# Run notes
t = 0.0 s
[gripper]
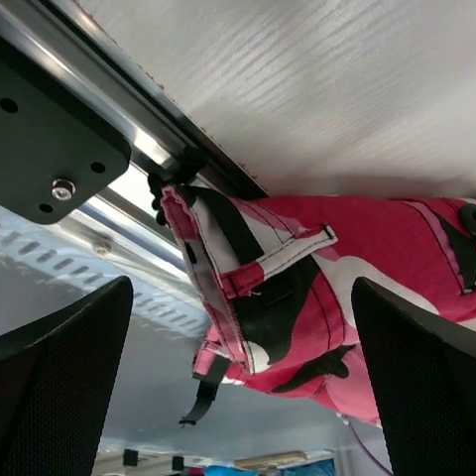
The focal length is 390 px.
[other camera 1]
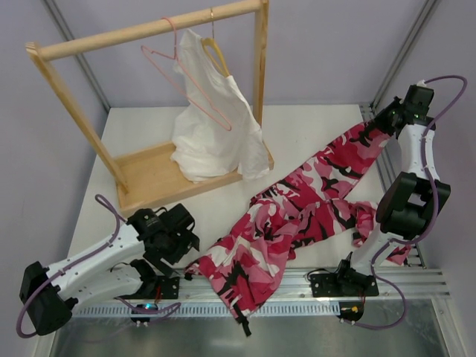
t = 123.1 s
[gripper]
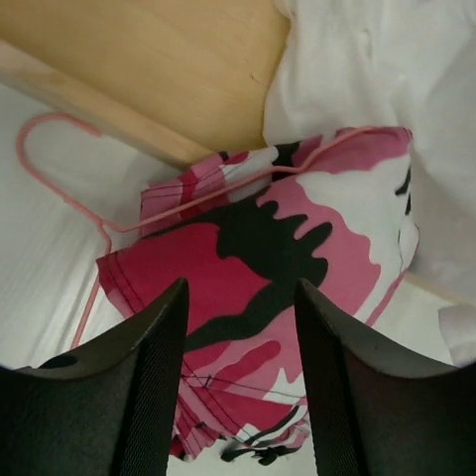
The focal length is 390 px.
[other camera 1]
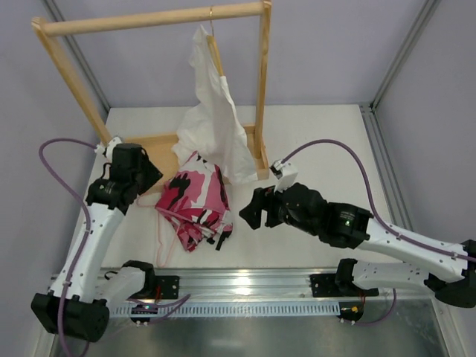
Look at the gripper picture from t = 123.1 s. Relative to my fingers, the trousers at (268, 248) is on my right.
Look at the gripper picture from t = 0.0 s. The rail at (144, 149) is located 78mm from the end effector's fingertips.
